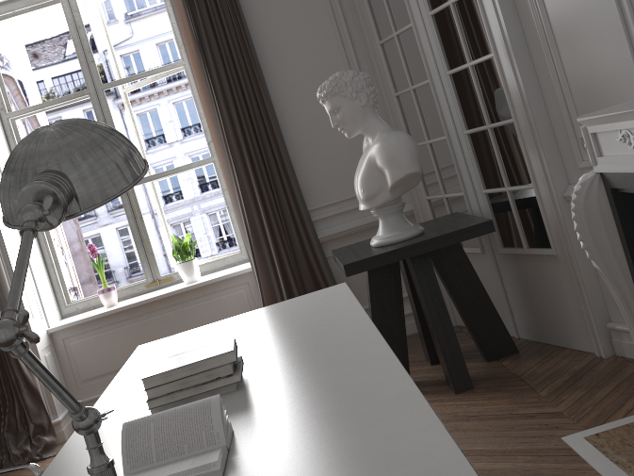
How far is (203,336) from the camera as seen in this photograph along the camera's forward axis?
3212 millimetres

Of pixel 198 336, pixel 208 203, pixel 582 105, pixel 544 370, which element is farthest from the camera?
pixel 208 203

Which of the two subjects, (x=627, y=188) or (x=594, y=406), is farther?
(x=594, y=406)

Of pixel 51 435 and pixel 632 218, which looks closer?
pixel 632 218

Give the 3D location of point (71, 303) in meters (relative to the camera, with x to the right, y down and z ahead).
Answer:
(-1.83, 0.48, 6.19)

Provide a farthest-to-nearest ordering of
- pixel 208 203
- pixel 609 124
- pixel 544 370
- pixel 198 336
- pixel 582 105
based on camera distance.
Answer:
pixel 208 203 > pixel 544 370 > pixel 582 105 > pixel 198 336 > pixel 609 124

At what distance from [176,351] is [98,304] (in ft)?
10.4

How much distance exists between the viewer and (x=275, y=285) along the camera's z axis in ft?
17.4

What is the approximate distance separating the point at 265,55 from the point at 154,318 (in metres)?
1.96

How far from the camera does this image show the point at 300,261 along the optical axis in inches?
208

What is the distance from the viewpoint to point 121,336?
5.77 m

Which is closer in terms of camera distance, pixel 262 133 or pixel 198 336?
pixel 198 336

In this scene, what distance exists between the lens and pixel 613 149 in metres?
2.82

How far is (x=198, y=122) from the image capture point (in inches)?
347

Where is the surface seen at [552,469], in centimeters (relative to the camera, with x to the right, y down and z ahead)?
(82, 80, 301)

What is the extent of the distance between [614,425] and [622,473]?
402mm

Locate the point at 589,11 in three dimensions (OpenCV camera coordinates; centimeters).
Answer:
(111, -92, 339)

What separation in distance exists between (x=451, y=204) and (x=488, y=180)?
1.62 ft

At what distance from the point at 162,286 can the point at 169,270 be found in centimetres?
289

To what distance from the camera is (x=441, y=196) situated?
16.3 feet

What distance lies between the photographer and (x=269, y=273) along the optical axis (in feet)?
17.4

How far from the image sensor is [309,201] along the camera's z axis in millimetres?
5420

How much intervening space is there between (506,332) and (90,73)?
11.4 ft
